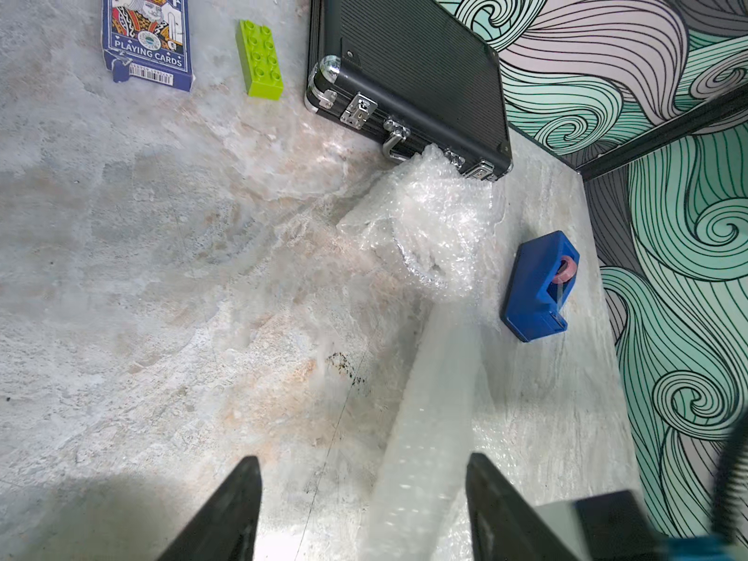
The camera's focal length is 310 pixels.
In camera coordinates, the blue box at (143,26) has a depth of 26.1 centimeters.
The blue box at (143,26) lies to the gripper's left.
I need to move sideways to line up with the bubble wrap at (423,217), and the move is 5.9 centimeters to the right.
Aiming the end effector at the blue box at (143,26) requires, in the camera image, a move up.
The camera sees the bubble wrap at (423,217) at a depth of 30.3 centimeters.
